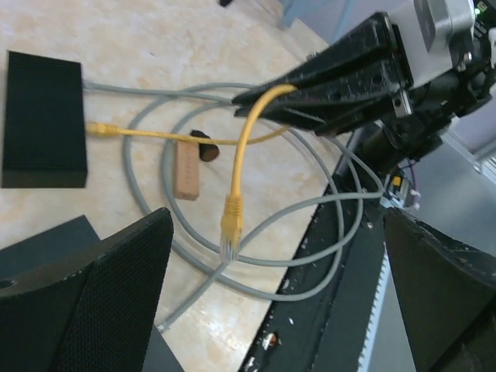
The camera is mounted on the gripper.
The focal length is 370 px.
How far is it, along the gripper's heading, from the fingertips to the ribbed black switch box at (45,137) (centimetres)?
15.2 centimetres

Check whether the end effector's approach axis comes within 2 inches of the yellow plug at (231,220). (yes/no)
no

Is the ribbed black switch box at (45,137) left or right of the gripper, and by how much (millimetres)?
212 millimetres to the left

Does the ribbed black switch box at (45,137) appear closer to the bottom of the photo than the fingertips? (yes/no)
no

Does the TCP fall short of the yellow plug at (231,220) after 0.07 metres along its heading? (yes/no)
no

